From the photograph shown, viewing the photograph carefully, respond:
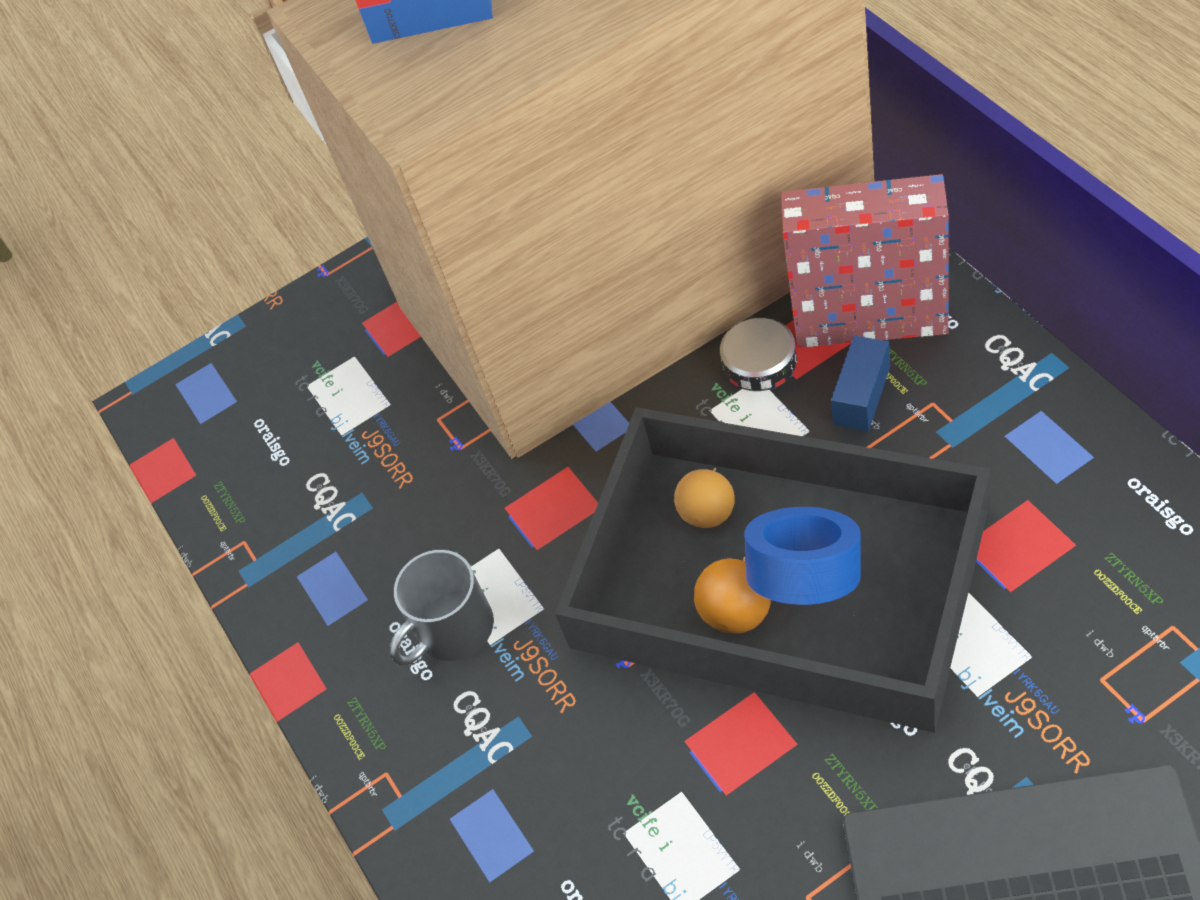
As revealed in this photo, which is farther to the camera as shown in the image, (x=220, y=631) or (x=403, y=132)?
(x=220, y=631)

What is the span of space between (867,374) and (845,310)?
0.085 m

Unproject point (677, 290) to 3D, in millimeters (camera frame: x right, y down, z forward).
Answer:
(86, -177, 1701)

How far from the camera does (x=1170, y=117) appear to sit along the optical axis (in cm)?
266.9

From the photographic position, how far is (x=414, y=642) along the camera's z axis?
1.638 metres

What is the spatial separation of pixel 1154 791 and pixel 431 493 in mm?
820

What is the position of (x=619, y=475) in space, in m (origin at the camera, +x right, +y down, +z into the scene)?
(0.021, 0.027, 1.620)

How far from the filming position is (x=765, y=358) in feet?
5.648

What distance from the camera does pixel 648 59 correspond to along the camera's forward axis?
144.7 centimetres

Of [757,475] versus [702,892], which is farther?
[757,475]

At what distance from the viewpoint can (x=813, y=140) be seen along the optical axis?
165.3cm

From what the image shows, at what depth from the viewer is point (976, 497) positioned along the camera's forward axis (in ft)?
5.004

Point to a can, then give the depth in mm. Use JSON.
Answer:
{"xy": [758, 354], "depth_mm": 1727}

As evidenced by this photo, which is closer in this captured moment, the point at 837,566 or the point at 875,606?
the point at 837,566

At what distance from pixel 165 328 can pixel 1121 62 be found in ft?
5.911

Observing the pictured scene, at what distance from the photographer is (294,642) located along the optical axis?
166.5 centimetres

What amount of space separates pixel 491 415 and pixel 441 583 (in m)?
0.196

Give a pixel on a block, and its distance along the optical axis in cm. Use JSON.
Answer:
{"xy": [860, 383], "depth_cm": 166.3}

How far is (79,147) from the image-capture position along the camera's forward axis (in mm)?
3168
